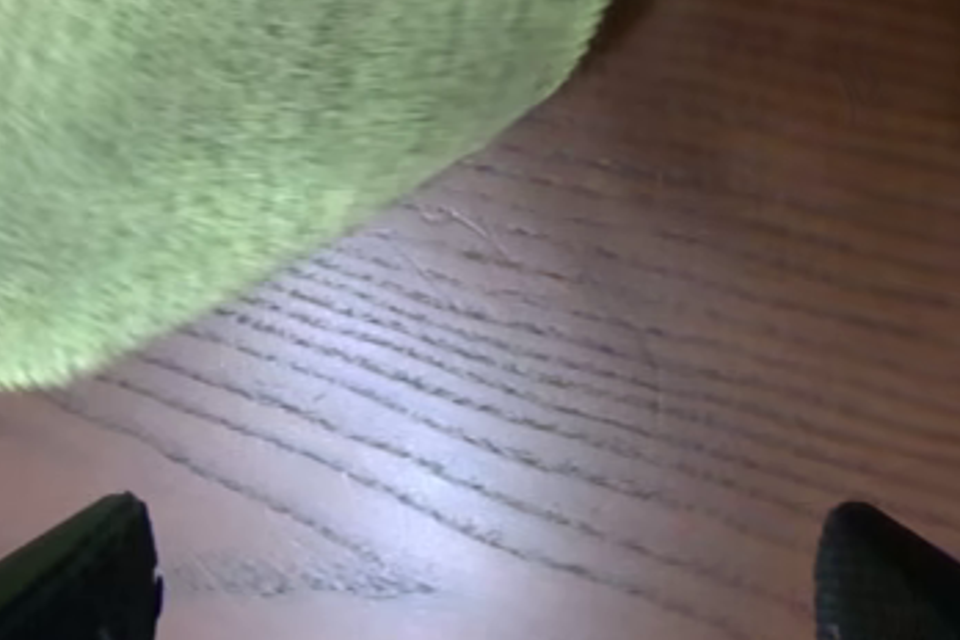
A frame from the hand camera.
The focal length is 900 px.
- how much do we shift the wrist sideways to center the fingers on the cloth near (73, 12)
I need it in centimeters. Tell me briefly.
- About 7.6 cm left, I think.
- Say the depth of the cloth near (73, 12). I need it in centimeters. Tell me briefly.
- Roughly 16.7 cm from the viewpoint.
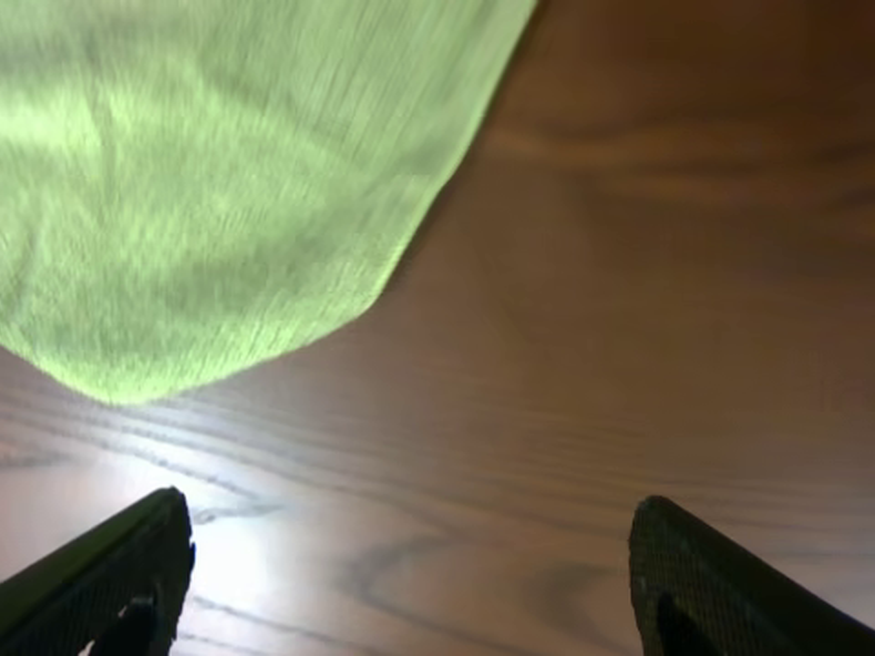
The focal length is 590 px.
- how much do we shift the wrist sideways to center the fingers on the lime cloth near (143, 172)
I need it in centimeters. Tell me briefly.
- About 12.1 cm left, I think.
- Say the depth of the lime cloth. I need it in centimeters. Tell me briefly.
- Roughly 26.6 cm from the viewpoint.
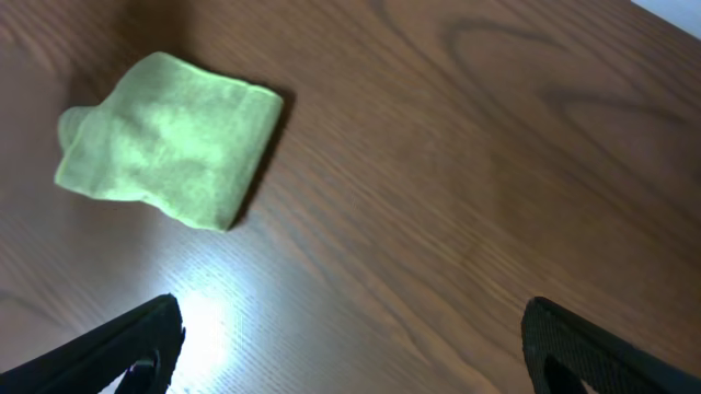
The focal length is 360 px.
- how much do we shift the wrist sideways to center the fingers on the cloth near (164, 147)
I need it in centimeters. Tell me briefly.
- About 15.7 cm left, I think.
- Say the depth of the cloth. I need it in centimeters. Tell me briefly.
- Roughly 30.1 cm from the viewpoint.
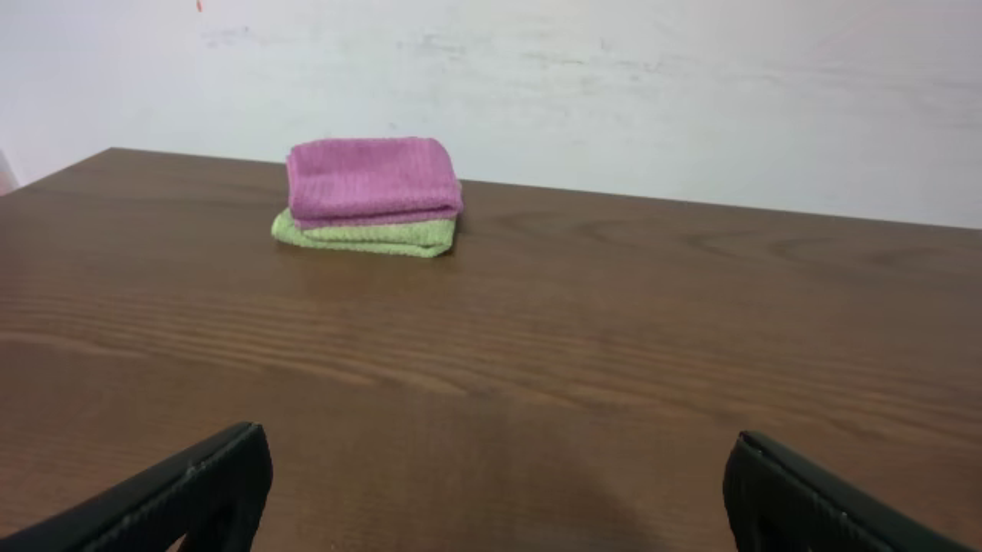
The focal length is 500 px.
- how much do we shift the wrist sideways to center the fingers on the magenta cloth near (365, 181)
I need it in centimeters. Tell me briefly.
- About 12.0 cm left, I think.
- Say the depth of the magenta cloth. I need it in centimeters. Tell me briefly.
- Roughly 46.6 cm from the viewpoint.
